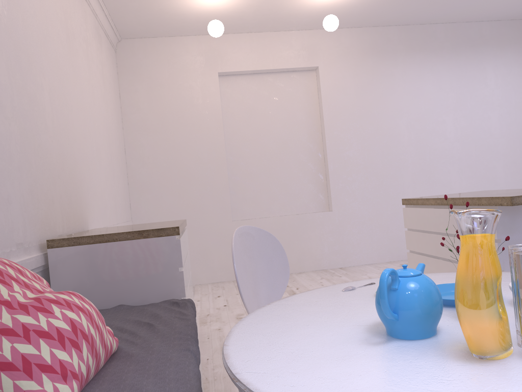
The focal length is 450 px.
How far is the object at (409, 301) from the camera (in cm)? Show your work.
Endpoints: (405, 264), (405, 339)
Real span: about 16.1 cm
Span in pixels = 339 - 264 = 75 px
Depth = focal length * real span / span in pixels = 450 * 16.1 / 75 = 96.6 cm
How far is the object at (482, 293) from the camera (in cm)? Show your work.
Endpoints: (473, 209), (487, 359)
Real span: about 27.1 cm
Span in pixels = sqrt((487 - 473)^2 + (359 - 209)^2) = 151 px
Depth = focal length * real span / span in pixels = 450 * 27.1 / 151 = 80.8 cm
